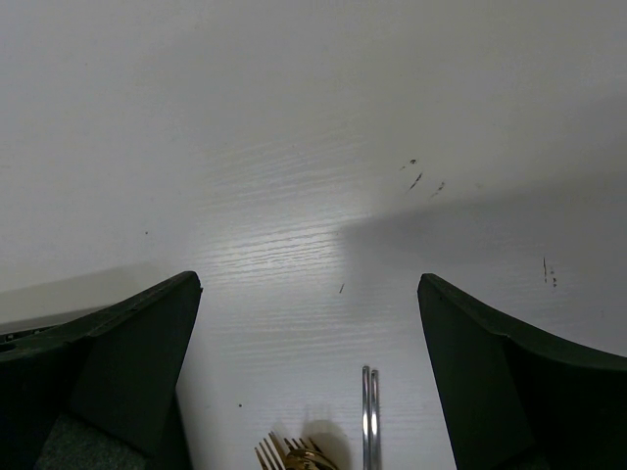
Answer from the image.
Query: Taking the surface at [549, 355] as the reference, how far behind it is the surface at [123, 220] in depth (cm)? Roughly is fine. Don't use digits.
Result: Twenty-two centimetres.
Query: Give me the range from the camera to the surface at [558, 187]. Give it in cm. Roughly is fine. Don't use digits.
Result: Twenty centimetres.
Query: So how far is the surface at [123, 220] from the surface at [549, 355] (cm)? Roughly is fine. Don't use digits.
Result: Thirty centimetres.
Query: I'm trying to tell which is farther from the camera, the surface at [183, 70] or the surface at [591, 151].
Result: The surface at [183, 70].
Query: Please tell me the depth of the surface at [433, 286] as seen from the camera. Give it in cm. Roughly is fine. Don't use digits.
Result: Thirteen centimetres.
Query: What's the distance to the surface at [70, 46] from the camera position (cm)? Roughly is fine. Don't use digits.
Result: Thirty centimetres.
